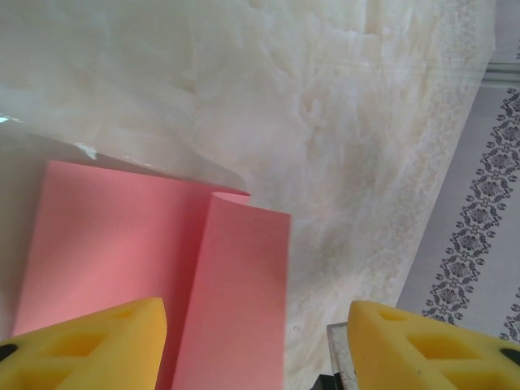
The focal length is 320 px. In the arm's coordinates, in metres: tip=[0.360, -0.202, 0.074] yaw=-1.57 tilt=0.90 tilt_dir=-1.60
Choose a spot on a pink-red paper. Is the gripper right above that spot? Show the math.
Pink-red paper: at (122, 237)
Going straight down, the gripper lands at: (141, 240)
Error right in the image ≈ -0.007 m
Error up in the image ≈ 0.005 m
Image right, in the arm's axes = (cos(yaw), sin(yaw)) = (cos(-1.57), sin(-1.57)) = (0.001, -1.000)
Image up, in the arm's axes = (-sin(yaw), cos(yaw)) = (1.000, 0.001)
Move = error right × image right + error up × image up = -0.007 × (0.001, -1.000) + 0.005 × (1.000, 0.001) = (0.005, 0.007) m
Target = tip + move = (0.360, -0.202) + (0.005, 0.007) = (0.365, -0.195) m
Length of the move = √(0.005² + 0.007²) = 0.009 m
Lined up (within 0.02 m)? 0.009 < 0.02, so yes
